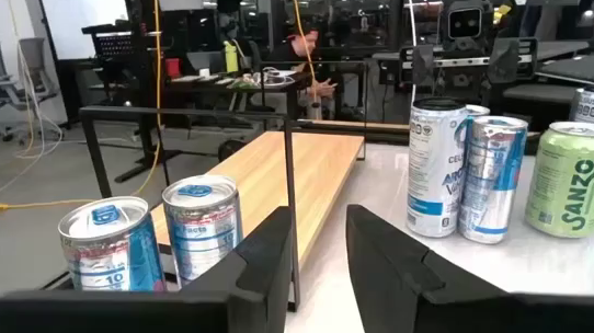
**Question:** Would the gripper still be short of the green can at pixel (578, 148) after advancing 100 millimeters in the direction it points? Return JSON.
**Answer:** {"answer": true}

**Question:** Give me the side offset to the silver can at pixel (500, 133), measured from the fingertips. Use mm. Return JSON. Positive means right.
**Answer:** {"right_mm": 208}

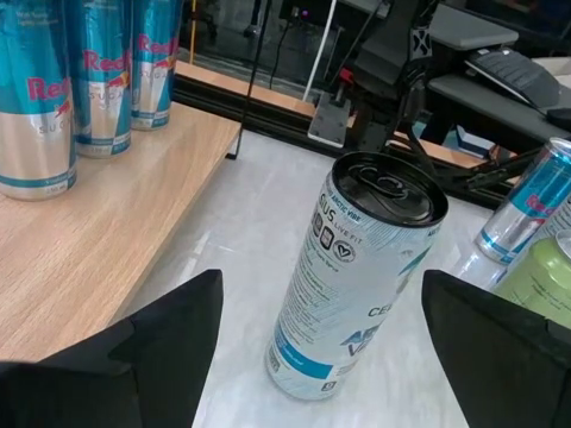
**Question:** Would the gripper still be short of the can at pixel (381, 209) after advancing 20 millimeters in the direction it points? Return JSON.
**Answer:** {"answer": true}

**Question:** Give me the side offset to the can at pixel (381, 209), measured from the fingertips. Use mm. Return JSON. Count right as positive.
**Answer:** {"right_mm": 29}

